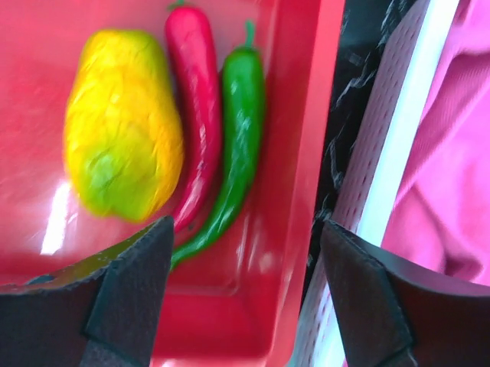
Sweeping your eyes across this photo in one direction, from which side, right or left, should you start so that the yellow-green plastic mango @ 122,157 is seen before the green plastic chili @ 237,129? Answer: left
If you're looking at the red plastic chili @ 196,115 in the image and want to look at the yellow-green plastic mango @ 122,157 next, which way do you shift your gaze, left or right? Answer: left
